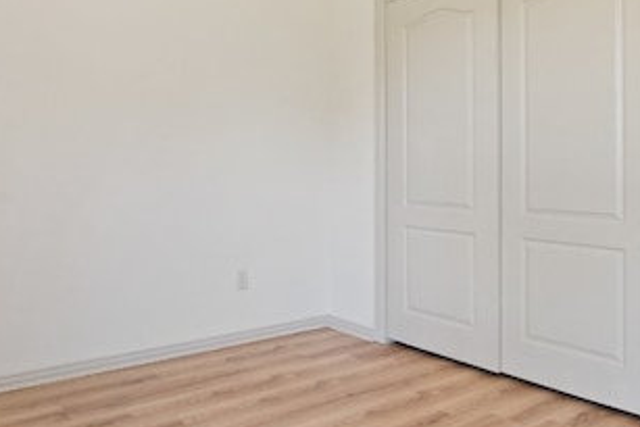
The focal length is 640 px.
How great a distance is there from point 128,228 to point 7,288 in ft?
2.16

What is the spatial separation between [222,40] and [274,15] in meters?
0.40

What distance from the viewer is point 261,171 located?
386 cm

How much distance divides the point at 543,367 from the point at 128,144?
2338 mm

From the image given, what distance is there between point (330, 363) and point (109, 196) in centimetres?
146

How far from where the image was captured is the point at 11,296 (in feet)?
9.89

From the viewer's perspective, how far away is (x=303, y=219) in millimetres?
4055

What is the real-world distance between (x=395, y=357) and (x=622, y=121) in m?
1.70

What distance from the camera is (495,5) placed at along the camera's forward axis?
10.3 feet

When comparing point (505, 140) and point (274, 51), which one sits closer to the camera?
point (505, 140)

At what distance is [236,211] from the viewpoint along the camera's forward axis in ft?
12.4

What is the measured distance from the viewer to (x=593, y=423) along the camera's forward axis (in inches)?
106

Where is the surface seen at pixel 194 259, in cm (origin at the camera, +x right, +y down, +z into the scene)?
(-71, 26, 361)

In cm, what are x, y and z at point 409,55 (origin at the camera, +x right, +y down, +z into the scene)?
(50, -89, 361)

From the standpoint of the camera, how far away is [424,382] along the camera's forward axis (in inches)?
126

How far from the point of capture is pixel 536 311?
3.07 meters

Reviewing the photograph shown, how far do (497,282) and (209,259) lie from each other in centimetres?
157

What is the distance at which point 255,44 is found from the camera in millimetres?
3801

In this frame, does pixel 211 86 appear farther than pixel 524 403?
Yes

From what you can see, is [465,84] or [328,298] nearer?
[465,84]

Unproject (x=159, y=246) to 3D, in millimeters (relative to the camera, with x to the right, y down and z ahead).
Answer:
(-883, 180, 3478)
